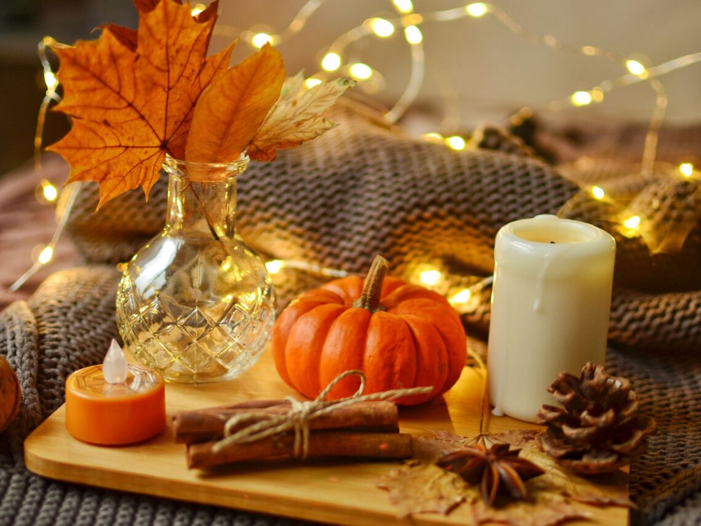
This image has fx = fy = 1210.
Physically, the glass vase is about 3.9in in length.
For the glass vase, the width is 2.7in.
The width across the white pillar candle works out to 2.0in.
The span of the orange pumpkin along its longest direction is 3.3in.
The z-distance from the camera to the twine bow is 18.6in.
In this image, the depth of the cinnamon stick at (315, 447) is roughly 18.7in.
